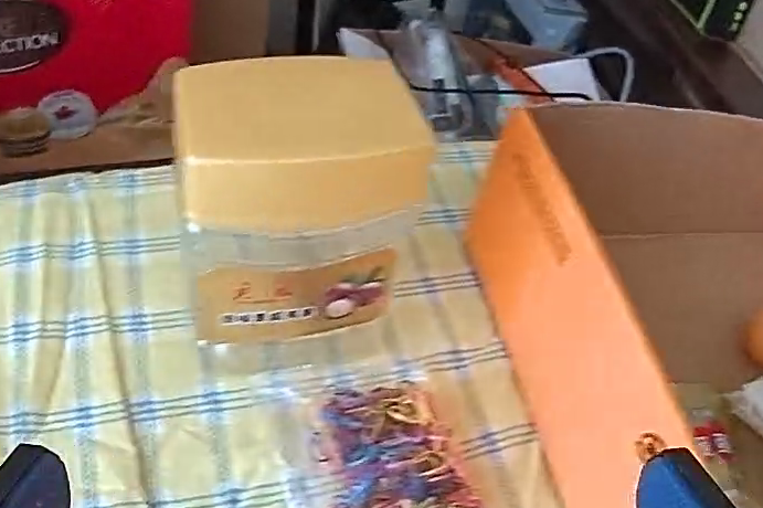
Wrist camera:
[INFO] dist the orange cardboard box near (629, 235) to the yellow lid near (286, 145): 27 centimeters.
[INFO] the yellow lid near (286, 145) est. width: 9 centimeters.
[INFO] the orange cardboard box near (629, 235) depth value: 41 centimeters.
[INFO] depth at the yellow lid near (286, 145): 22 centimeters.
